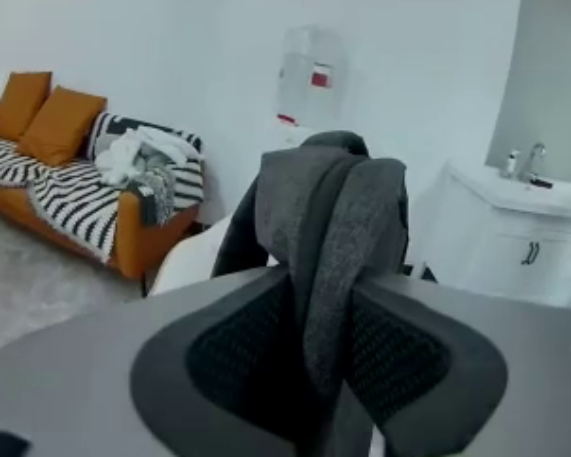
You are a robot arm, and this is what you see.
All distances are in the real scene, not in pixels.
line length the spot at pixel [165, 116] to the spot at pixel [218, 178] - 0.47 m
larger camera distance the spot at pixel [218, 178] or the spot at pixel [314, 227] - The spot at pixel [218, 178]
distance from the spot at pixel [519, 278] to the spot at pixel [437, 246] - 0.45 m
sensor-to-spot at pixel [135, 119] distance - 1.50 m
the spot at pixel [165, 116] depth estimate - 1.48 m
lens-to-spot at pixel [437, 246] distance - 1.51 m
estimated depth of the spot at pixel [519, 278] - 1.22 m
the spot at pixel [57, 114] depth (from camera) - 1.35 m
